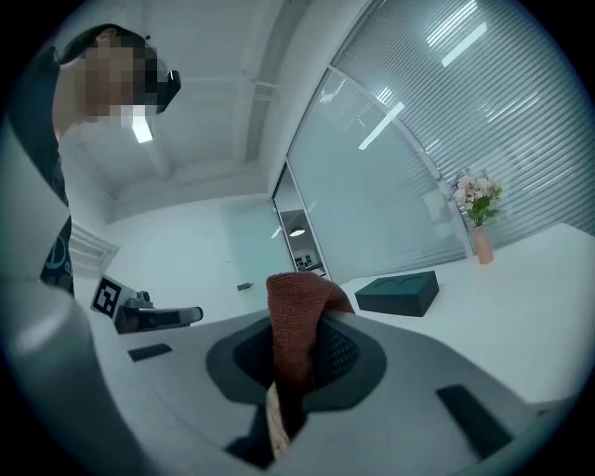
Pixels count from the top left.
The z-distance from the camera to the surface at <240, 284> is 1.85 meters.
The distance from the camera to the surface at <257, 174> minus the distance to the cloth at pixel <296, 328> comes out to 2.55 meters.
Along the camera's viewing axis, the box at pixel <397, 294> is 0.33 meters out.
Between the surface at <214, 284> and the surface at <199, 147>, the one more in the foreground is the surface at <214, 284>.
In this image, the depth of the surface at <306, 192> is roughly 1.45 meters.
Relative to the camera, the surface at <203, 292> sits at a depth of 1.67 meters.
